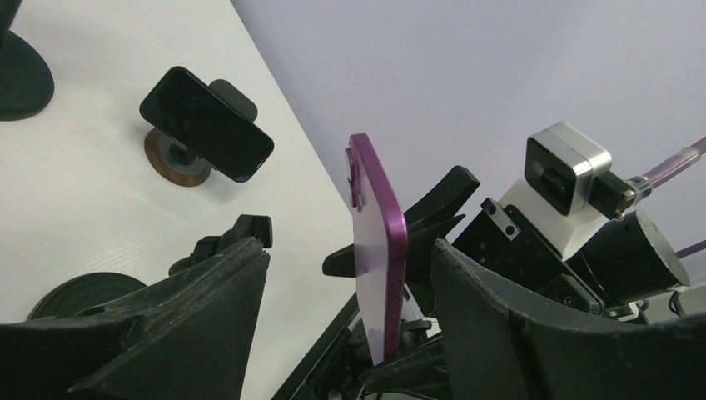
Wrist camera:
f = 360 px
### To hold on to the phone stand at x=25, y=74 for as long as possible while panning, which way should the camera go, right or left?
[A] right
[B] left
B

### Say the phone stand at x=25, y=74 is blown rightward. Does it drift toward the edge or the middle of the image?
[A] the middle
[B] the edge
A

